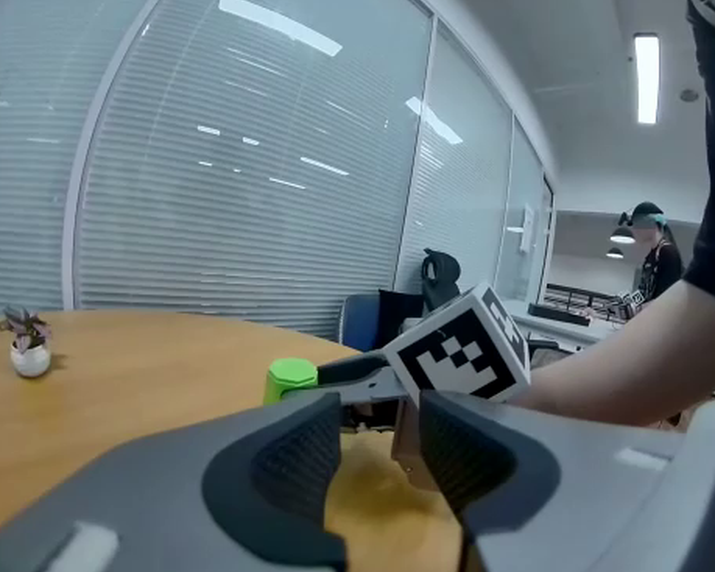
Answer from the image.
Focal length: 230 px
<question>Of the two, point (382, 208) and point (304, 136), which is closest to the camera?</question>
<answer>Point (304, 136)</answer>
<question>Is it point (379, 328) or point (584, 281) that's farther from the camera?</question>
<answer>Point (584, 281)</answer>
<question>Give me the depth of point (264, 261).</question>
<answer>0.696 m</answer>
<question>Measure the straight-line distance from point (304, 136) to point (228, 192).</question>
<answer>0.299 m</answer>
